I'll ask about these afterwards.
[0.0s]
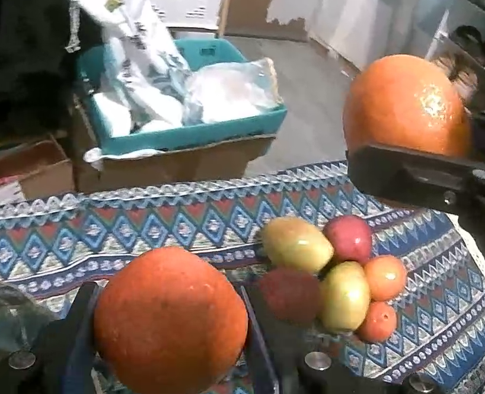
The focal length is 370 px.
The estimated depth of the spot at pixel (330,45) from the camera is 1.9 metres.
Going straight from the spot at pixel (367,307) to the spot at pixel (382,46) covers 1.7 metres.
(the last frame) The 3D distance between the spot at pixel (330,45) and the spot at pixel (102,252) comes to 1.9 metres.
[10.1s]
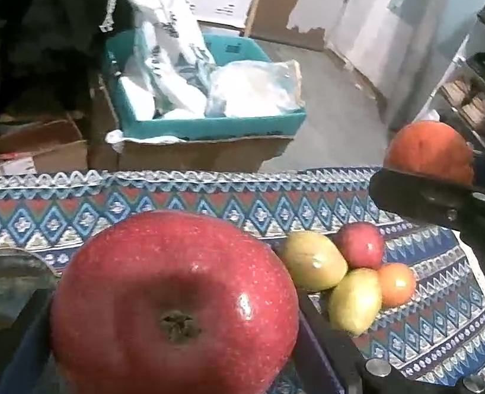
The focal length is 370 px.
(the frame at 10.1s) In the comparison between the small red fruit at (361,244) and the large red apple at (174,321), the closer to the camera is the large red apple.
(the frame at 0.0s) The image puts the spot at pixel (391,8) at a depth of 1.5 metres.
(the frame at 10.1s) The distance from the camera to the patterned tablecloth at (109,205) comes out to 0.4 metres.
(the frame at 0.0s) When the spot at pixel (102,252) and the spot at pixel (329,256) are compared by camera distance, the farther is the spot at pixel (329,256).
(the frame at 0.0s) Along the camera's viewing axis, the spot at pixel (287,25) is 1.9 metres out.
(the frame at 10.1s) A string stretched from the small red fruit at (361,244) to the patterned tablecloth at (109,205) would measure 0.3 metres.
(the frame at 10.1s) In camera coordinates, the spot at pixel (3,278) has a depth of 0.3 metres.
